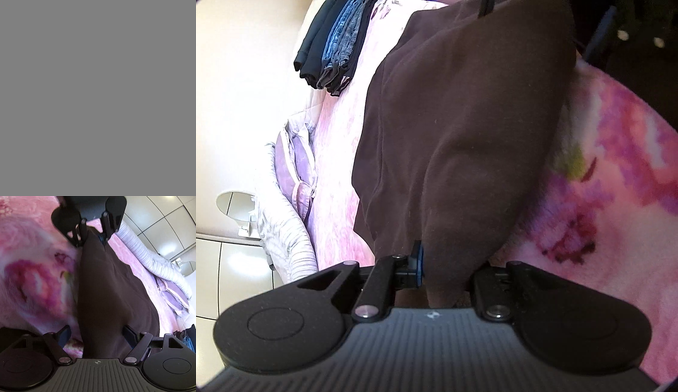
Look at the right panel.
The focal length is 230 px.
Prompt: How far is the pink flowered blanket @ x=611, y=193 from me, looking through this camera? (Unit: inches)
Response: 3.4in

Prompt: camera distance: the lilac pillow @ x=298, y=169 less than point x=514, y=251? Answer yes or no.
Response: no

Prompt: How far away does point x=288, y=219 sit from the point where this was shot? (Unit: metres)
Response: 0.728m

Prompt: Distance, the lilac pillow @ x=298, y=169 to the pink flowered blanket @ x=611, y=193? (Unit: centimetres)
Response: 100.6cm

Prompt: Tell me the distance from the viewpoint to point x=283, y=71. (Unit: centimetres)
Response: 84.7cm

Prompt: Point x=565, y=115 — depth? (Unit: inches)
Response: 4.3in

